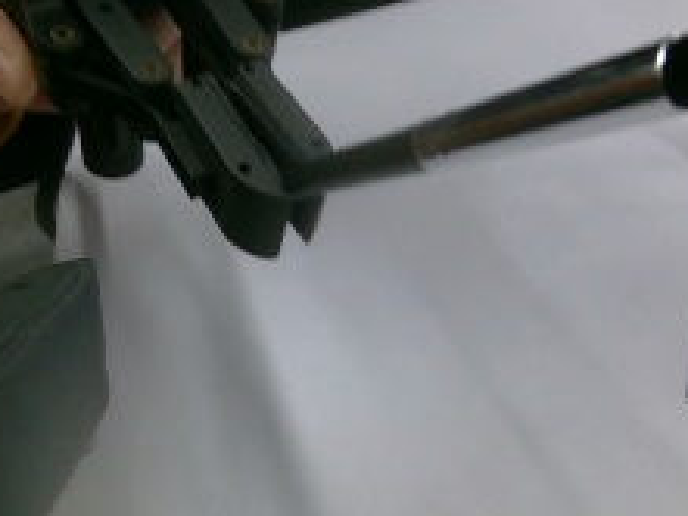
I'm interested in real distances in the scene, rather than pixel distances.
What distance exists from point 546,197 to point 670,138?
0.235 feet

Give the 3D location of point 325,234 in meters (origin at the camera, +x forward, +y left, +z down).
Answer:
(0.302, 0.008, -0.010)

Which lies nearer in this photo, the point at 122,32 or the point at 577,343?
the point at 122,32

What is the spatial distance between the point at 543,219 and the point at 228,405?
5.92 inches

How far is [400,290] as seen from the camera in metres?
0.270

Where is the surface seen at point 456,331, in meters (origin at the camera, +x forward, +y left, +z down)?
(0.250, -0.041, 0.027)

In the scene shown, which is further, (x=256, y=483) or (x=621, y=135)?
(x=621, y=135)

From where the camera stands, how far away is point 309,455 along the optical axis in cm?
22.0

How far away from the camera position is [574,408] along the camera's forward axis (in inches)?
8.56

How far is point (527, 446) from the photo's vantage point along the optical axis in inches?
8.27

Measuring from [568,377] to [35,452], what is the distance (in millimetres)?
190

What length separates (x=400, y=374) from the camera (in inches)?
9.38

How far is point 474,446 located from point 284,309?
0.313 feet

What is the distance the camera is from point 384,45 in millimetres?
440

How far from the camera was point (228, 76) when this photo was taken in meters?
0.180

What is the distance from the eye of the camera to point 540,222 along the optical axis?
28.6 centimetres

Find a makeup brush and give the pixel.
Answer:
(549, 94)

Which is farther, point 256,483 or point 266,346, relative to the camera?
point 266,346
